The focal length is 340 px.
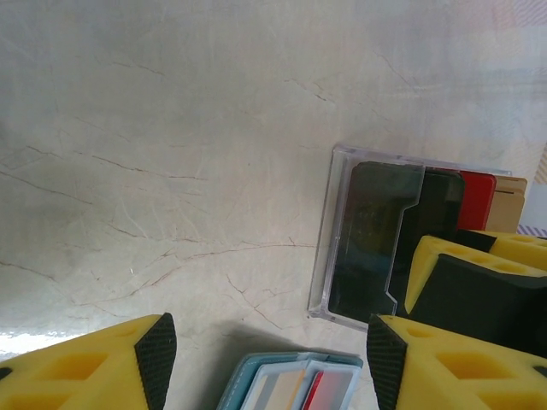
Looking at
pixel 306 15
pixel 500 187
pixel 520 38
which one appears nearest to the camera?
pixel 306 15

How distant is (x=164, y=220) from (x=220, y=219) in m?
0.027

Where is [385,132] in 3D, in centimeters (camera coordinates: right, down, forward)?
(7.9, -5.0, 22.6)

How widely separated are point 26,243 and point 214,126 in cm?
7.6

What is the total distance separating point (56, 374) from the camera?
2.57 inches

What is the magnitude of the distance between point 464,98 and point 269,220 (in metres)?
0.249

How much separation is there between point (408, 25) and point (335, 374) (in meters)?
0.245

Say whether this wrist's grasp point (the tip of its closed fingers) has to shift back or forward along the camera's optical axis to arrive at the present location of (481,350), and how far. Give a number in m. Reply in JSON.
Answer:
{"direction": "back", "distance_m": 0.025}

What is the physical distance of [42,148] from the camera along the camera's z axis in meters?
0.099

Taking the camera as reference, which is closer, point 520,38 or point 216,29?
point 216,29

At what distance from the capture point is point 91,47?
0.334 ft

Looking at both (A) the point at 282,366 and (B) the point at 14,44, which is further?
(A) the point at 282,366

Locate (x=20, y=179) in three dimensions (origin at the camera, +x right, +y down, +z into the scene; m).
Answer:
(-0.072, -0.008, 0.097)

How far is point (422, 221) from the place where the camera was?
0.178m

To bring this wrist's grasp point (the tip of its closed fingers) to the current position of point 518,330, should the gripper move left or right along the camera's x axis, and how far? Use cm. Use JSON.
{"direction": "right", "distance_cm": 8.7}

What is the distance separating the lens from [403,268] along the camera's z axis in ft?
0.603

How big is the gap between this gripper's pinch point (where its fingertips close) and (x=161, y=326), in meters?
0.030

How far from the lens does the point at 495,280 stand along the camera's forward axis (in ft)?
0.391

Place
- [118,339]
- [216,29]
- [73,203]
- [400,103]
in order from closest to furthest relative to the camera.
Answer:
[118,339], [73,203], [216,29], [400,103]

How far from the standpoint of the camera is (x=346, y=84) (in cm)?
18.7

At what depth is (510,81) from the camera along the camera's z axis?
38.8cm

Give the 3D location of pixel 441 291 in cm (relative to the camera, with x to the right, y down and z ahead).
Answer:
(7.3, 3.6, 14.1)

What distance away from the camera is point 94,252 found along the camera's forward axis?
0.379 ft

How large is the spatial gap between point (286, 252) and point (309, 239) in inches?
0.74

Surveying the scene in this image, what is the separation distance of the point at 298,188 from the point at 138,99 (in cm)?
9.3

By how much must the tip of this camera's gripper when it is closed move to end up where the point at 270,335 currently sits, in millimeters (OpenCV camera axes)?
(0, 38, 97)

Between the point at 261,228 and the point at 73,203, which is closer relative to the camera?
the point at 73,203
